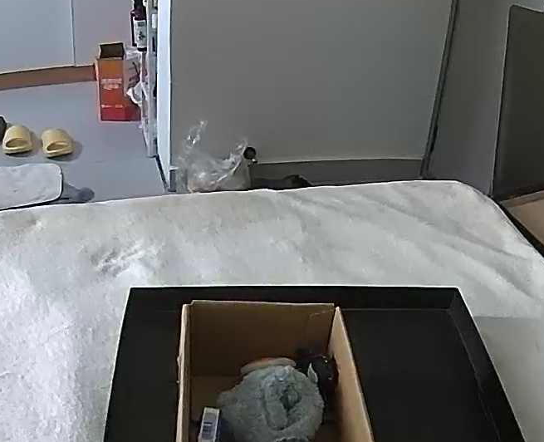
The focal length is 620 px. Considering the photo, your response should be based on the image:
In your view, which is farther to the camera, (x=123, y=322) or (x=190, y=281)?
(x=190, y=281)

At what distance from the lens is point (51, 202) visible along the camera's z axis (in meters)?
1.723

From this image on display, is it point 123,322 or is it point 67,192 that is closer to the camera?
point 123,322

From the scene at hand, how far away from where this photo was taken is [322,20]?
173.2cm

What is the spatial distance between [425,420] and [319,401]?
0.420ft

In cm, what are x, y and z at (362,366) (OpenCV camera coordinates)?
(9.6, 15.1, 63.0)

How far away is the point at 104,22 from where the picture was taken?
8.398ft

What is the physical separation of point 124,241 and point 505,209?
617mm

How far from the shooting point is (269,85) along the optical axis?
1794 millimetres

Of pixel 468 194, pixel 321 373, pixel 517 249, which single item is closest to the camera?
pixel 321 373

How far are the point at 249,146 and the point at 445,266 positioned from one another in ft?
3.631

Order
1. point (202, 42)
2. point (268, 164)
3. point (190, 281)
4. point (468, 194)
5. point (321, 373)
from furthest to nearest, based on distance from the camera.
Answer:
point (268, 164)
point (202, 42)
point (468, 194)
point (190, 281)
point (321, 373)

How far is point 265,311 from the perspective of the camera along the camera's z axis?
561mm

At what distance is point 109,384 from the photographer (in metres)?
0.580

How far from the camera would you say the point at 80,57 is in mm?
2628

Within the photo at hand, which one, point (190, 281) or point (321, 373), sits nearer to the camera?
point (321, 373)

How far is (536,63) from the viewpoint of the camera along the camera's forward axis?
1.032m

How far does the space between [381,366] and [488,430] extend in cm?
13.4

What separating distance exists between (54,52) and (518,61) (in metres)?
2.165

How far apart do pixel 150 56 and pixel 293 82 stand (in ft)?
1.502

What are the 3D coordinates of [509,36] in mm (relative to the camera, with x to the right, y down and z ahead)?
(416, -335, 1004)

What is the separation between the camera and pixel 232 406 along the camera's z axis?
0.497m

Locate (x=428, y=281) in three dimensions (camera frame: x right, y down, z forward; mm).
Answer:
(206, 75, 791)
